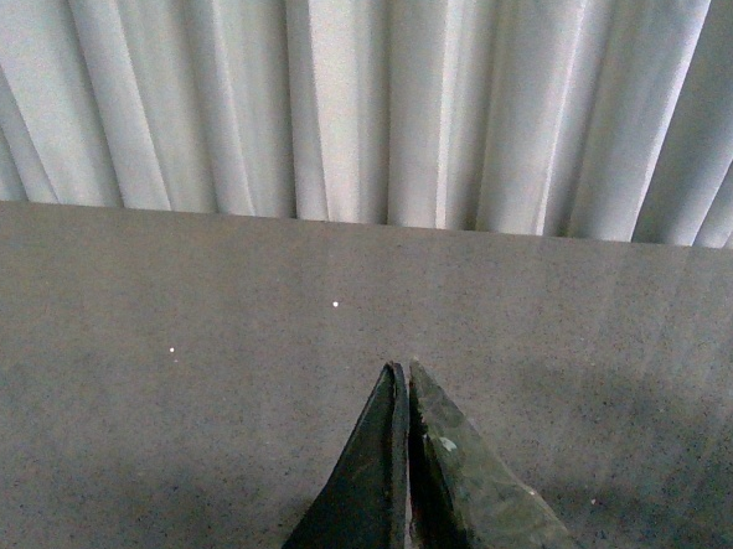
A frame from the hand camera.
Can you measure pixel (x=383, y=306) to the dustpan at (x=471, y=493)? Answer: I don't see any dustpan in this image.
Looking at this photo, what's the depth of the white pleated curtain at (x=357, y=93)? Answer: 62.1 centimetres
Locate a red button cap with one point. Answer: I can't spot any red button cap.
